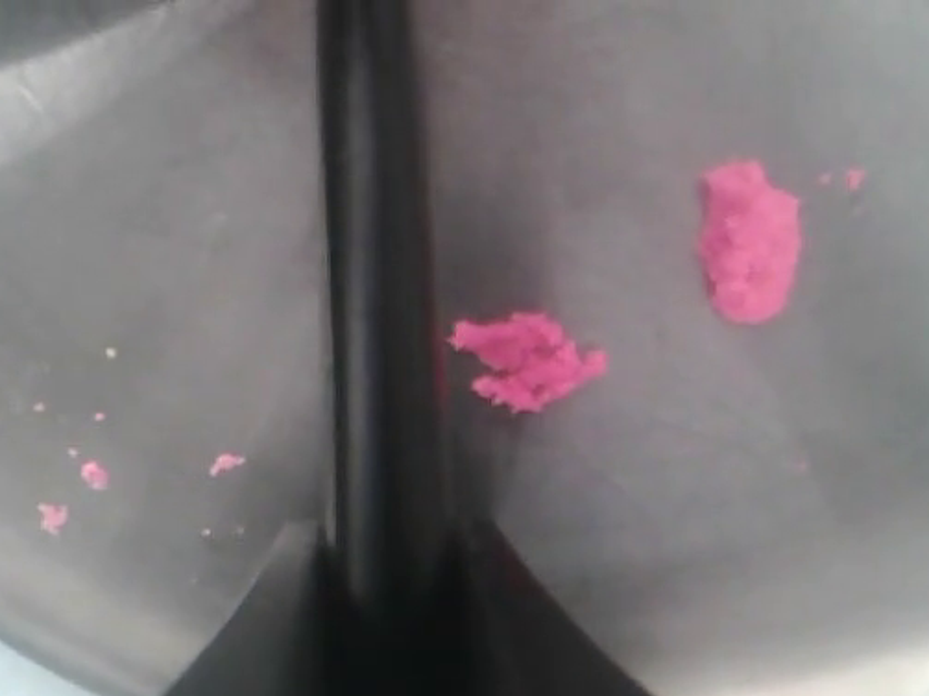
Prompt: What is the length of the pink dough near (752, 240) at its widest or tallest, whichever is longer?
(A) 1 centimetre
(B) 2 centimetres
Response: B

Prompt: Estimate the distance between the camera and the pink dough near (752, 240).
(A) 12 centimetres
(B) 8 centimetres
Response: A

